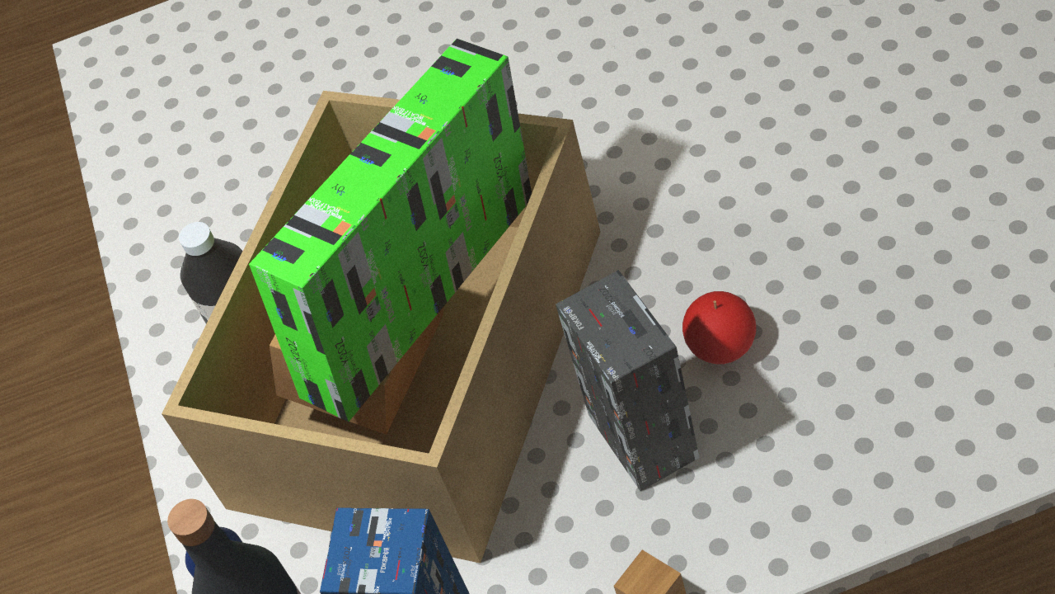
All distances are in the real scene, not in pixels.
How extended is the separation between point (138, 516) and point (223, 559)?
4.350 feet

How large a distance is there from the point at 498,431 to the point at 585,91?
18.77 inches

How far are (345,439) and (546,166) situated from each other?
322 millimetres

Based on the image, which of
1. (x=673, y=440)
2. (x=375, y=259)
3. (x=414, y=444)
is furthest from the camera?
(x=414, y=444)

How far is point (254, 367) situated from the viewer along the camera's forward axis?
1578 millimetres

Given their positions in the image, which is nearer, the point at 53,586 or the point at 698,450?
the point at 698,450

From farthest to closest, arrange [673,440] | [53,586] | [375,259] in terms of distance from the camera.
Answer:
[53,586] > [673,440] > [375,259]

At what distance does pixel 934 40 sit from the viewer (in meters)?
1.768

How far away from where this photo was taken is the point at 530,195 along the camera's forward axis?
1.581 meters

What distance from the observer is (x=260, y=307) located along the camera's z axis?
1572mm

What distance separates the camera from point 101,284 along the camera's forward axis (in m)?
2.821

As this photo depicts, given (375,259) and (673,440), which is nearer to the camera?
(375,259)

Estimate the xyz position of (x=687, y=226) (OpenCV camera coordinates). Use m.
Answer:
(0.160, -0.071, 1.685)

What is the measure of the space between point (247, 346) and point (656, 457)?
39.2 cm

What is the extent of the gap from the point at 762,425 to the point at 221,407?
0.493 m

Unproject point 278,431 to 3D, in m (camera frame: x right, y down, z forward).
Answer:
(-0.211, 0.113, 1.421)

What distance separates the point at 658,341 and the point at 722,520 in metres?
0.197

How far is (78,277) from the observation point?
2.839 meters

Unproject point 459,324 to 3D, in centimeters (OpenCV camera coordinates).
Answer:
(-6.7, 2.7, 166.2)

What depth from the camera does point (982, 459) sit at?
4.829 feet

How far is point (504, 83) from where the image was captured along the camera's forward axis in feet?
4.795

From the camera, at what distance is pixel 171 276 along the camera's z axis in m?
1.774

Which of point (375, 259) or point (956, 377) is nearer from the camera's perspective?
point (375, 259)
